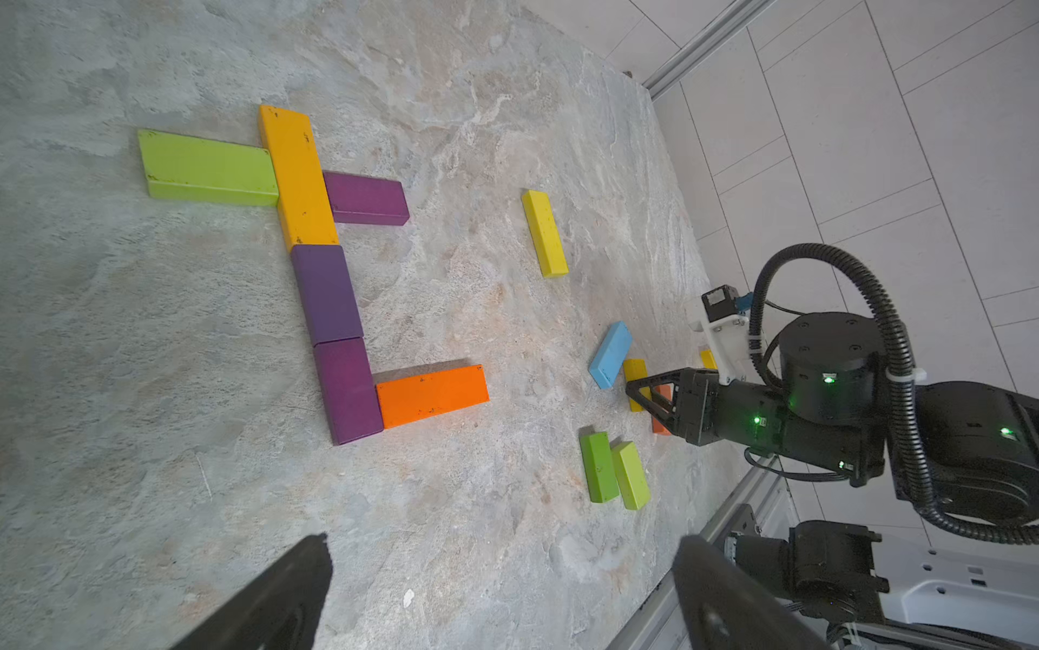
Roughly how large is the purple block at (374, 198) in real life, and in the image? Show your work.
Real size: about 5.4 cm
Endpoints: (328, 196), (406, 201)
Size in pixels = sqrt((406 - 328)^2 + (201 - 196)^2) = 78 px
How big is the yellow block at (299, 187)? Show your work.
Real size: about 8.7 cm
Endpoints: (282, 109), (312, 243)
Size in pixels = sqrt((312 - 282)^2 + (243 - 109)^2) = 137 px
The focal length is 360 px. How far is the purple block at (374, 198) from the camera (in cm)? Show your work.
Depth = focal length * real size / size in pixels = 360 * 5.4 / 78 = 24.9 cm
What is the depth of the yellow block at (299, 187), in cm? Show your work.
Depth = focal length * real size / size in pixels = 360 * 8.7 / 137 = 22.9 cm
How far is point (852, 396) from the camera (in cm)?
26.6
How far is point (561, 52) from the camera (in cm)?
52.7
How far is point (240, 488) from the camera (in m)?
0.189
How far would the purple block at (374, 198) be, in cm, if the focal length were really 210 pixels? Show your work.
Depth = focal length * real size / size in pixels = 210 * 5.4 / 78 = 14.5 cm
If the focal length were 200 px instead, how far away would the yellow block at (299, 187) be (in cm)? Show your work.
Depth = focal length * real size / size in pixels = 200 * 8.7 / 137 = 12.7 cm
